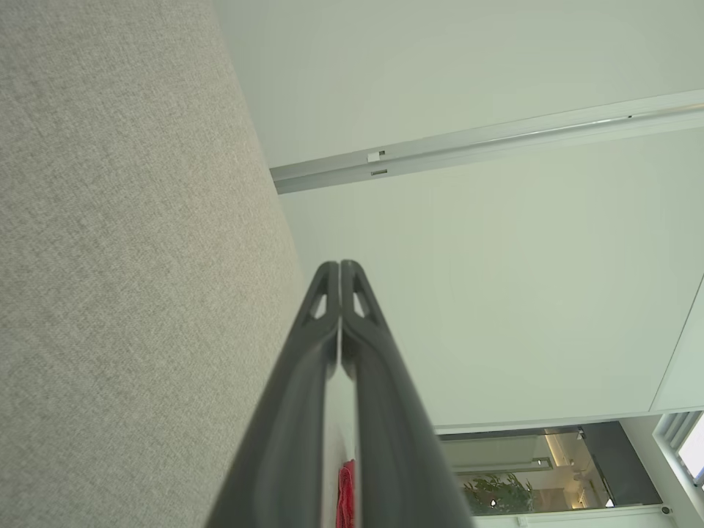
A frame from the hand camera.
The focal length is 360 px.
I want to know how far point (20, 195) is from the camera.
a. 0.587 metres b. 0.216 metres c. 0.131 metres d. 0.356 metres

c

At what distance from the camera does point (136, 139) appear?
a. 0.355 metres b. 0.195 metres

b

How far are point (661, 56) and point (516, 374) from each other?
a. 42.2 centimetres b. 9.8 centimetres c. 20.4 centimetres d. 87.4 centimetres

d

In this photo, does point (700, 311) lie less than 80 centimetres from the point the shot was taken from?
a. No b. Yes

a

